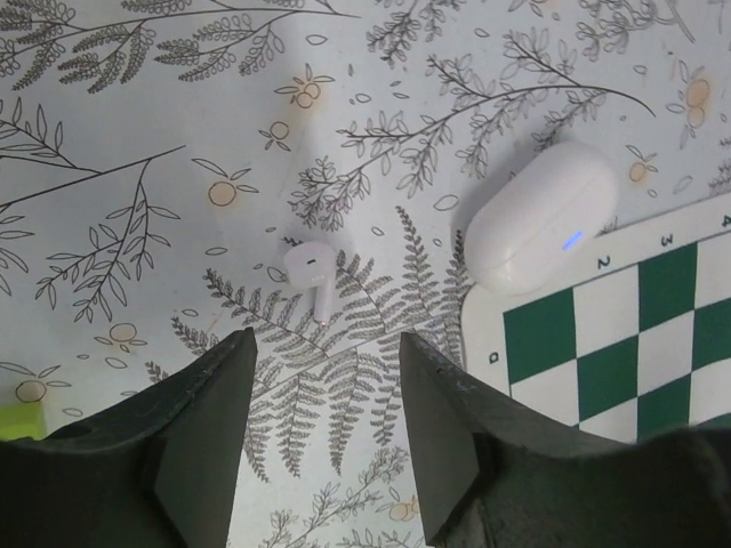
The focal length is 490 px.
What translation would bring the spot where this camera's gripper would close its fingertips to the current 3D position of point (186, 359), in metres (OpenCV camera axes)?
(-0.050, 0.009, 0.018)

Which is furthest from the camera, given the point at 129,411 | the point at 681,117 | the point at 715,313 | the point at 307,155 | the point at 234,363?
the point at 715,313

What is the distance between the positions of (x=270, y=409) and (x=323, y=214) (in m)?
0.08

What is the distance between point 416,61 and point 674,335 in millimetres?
194

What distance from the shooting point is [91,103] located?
0.14 m

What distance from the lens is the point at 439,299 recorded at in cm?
19.9

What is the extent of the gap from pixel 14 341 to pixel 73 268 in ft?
0.10

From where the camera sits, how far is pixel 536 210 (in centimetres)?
17.8

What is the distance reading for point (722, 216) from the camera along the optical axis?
0.805 ft

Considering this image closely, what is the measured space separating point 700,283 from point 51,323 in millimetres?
285

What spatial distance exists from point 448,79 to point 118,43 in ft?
0.35

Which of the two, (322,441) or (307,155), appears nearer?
(307,155)

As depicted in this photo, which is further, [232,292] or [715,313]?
[715,313]

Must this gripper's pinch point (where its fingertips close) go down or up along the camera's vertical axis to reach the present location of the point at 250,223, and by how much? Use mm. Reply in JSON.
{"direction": "up", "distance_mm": 37}

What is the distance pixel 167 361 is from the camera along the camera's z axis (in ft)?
0.54

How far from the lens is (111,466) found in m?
0.05

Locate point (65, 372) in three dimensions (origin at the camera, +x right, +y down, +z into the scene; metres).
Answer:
(-0.097, 0.032, 0.152)

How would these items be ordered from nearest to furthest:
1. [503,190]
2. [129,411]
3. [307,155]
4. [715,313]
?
1. [129,411]
2. [307,155]
3. [503,190]
4. [715,313]

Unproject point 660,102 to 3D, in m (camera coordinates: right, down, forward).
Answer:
(0.124, -0.073, 0.215)

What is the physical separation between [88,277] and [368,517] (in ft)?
0.51

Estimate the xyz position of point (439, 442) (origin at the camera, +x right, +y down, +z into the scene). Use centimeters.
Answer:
(1.4, 3.2, 9.4)

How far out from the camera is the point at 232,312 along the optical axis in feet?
0.55

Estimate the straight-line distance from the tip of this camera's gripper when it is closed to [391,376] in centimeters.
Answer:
6.0

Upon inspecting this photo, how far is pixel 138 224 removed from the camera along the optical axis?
0.15 metres

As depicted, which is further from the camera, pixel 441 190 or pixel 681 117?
pixel 681 117

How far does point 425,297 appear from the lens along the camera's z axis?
196mm

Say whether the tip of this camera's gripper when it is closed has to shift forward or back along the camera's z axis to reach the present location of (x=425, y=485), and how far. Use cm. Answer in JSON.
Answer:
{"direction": "back", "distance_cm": 4.2}
